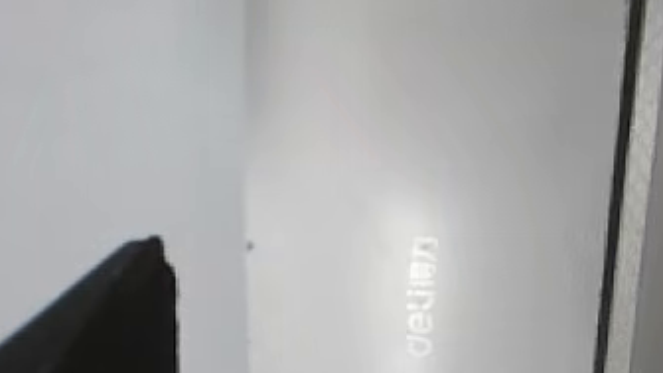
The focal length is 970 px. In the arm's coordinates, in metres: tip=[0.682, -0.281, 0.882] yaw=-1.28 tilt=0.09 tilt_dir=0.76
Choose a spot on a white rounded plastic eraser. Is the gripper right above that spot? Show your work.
White rounded plastic eraser: at (435, 66)
Going straight down, the gripper lands at: (439, 160)
Offset right in the image ≈ 0.000 m
Offset up in the image ≈ 0.016 m
Image right, in the arm's axes = (cos(yaw), sin(yaw)) = (cos(-1.28), sin(-1.28)) = (0.287, -0.958)
Image up, in the arm's axes = (-sin(yaw), cos(yaw)) = (0.958, 0.287)
Move = offset right * image right + offset up * image up = 0.000 * (0.287, -0.958) + 0.016 * (0.958, 0.287) = (0.015, 0.005) m
Target = tip + move = (0.682, -0.281) + (0.015, 0.005) = (0.697, -0.276) m
Length of the move = sqrt(0.015^2 + 0.005^2) = 0.016 m
Lined up (within 0.02 m)? 0.016 < 0.02, so yes
